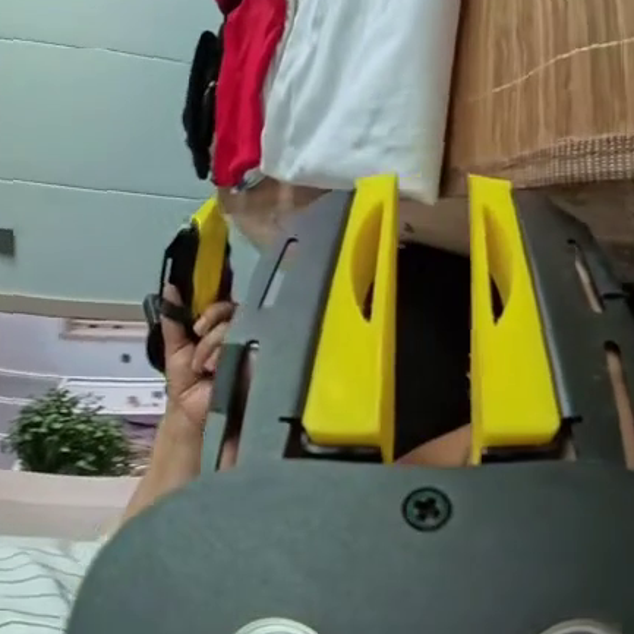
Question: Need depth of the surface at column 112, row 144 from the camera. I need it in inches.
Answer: 72.7 in

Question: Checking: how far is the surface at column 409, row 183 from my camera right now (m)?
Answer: 0.231 m

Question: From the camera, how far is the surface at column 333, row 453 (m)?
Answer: 0.071 m

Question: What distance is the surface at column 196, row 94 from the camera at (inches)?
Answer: 36.6 in

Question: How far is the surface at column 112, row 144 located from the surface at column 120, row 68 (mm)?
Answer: 376 mm

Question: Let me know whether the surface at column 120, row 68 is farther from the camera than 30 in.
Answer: Yes

